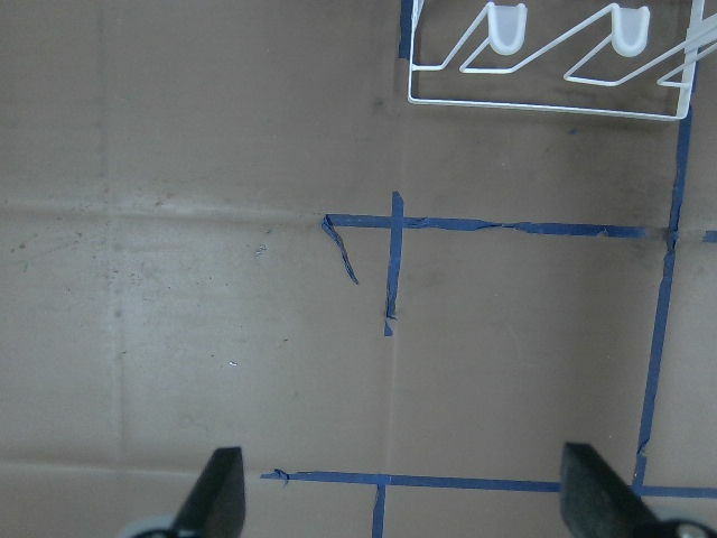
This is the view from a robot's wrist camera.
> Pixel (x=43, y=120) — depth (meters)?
0.442
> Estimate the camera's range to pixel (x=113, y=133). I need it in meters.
0.443
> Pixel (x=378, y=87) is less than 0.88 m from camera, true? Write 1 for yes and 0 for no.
1
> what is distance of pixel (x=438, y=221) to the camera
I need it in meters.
0.451
